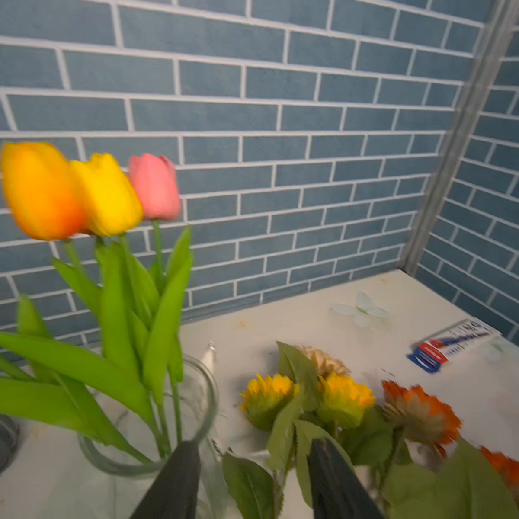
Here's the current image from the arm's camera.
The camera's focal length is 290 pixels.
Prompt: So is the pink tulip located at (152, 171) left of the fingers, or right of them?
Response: Left.

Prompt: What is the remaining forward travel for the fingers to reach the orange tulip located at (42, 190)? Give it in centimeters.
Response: Approx. 8.0 cm.

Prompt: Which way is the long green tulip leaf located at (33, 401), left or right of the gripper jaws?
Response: Left.

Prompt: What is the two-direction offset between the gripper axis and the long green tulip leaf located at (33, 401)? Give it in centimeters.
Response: Left by 12.1 cm, down by 4.1 cm.

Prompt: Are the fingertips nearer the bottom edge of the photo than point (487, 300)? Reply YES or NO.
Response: YES.

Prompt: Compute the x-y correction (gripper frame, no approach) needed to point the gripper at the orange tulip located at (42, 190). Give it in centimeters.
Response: Left by 10.2 cm, up by 6.0 cm.

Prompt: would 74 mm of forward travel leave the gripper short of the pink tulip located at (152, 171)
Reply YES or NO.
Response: YES.

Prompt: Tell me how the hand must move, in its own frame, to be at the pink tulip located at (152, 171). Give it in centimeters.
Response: Left by 6.7 cm, up by 5.9 cm, forward by 13.5 cm.

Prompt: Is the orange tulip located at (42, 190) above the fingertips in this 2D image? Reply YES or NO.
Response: YES.

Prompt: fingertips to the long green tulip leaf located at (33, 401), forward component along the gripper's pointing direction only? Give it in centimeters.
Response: Approx. 5.1 cm.

